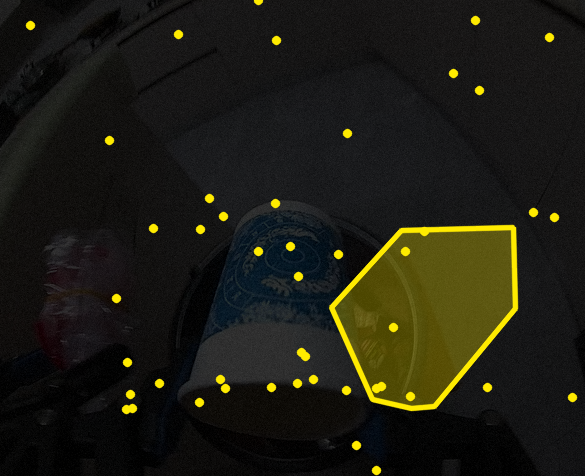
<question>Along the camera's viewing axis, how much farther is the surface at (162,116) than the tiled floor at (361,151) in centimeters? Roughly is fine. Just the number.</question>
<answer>40</answer>
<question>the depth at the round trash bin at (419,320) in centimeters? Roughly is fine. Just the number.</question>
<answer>22</answer>
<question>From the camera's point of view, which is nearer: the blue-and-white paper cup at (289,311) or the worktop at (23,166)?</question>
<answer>blue-and-white paper cup</answer>
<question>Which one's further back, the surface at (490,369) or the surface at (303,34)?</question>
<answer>surface at (303,34)</answer>
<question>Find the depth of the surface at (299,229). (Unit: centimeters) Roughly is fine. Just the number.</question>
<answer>11</answer>
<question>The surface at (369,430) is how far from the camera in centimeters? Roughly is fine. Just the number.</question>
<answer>7</answer>
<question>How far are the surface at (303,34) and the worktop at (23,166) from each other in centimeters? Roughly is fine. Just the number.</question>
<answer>166</answer>
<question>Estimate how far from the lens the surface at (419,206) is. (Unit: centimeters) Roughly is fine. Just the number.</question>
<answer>104</answer>
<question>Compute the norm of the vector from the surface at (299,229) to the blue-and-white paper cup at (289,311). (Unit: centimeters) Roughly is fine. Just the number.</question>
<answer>4</answer>
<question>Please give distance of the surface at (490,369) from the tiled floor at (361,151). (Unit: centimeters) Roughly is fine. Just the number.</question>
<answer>99</answer>
